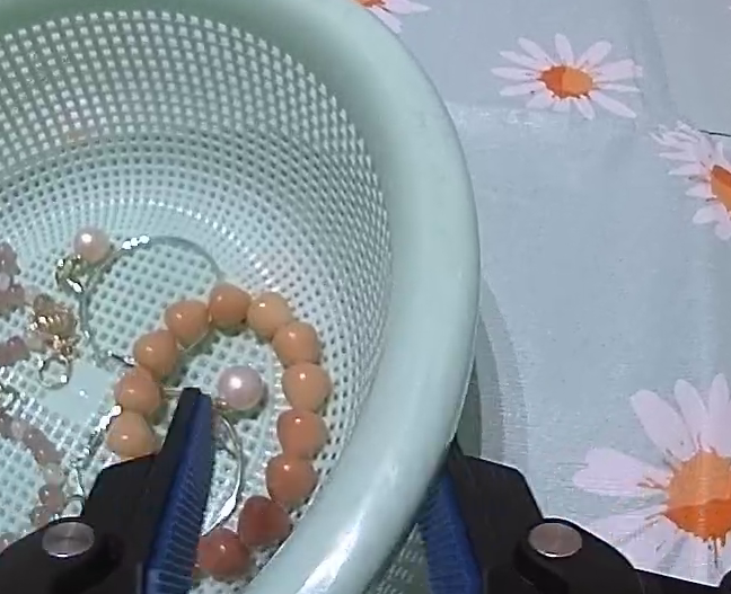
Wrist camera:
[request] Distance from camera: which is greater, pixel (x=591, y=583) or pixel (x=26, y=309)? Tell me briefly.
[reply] It's pixel (x=26, y=309).
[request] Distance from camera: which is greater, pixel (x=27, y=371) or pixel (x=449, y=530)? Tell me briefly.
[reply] It's pixel (x=27, y=371).
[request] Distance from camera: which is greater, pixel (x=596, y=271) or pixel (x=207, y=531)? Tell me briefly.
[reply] It's pixel (x=596, y=271).
